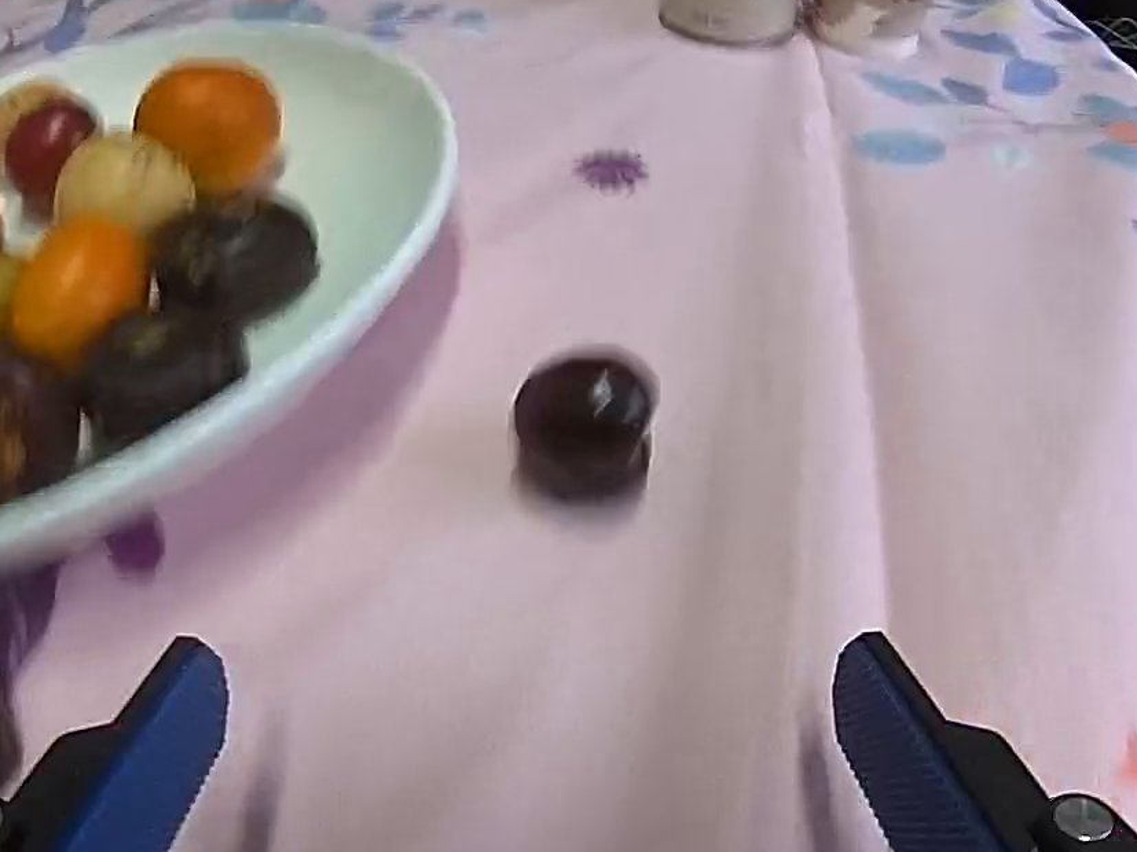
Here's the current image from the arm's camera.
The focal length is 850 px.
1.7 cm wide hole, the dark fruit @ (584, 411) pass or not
no

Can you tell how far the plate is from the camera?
about 24.7 cm

